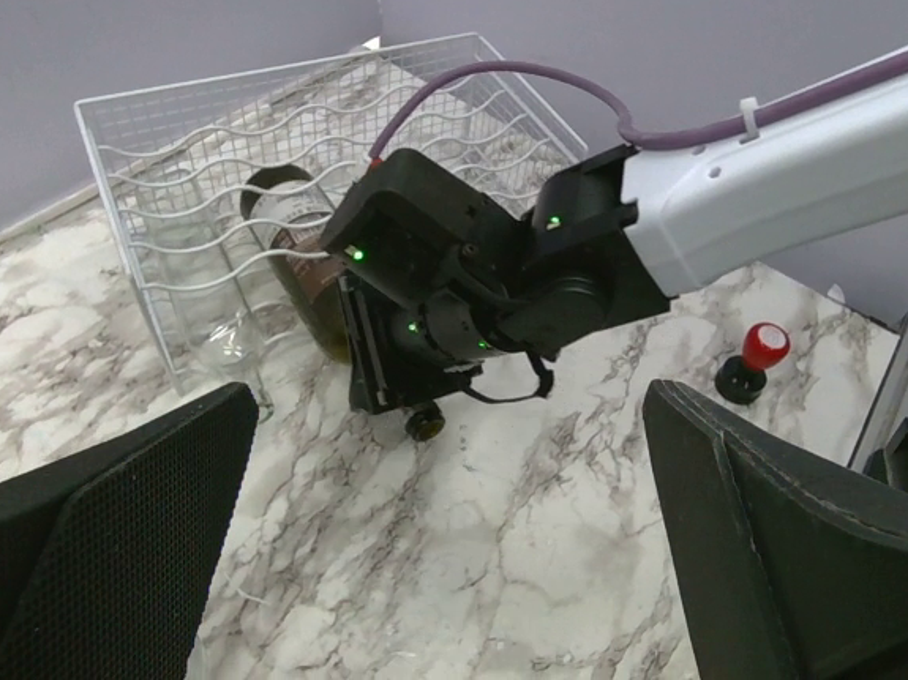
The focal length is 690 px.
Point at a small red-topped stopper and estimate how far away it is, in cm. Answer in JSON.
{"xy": [766, 349], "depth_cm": 56.0}
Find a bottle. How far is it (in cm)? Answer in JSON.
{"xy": [310, 276], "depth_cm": 53.8}
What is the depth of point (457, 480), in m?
0.530
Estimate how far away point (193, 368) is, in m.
0.564
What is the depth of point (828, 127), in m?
0.256
